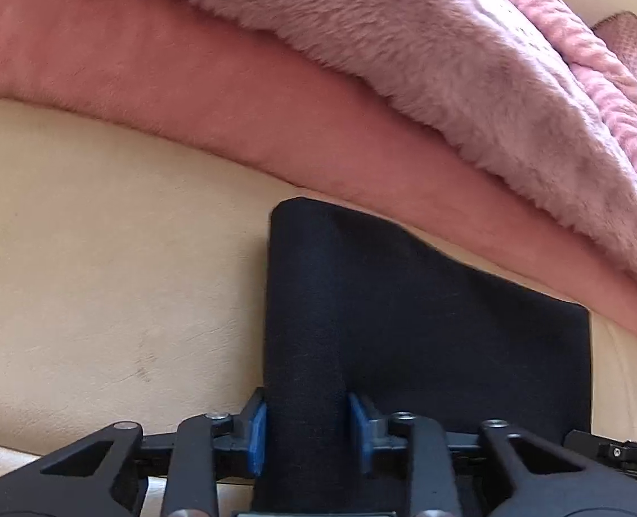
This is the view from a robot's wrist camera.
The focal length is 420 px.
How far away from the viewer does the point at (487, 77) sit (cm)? 27.2cm
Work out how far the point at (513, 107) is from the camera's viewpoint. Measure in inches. 11.5in
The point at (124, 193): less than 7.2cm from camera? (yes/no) no
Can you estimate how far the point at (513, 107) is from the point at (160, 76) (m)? 0.256m
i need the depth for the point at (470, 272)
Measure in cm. 23.2cm
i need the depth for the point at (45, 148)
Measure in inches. 6.6in
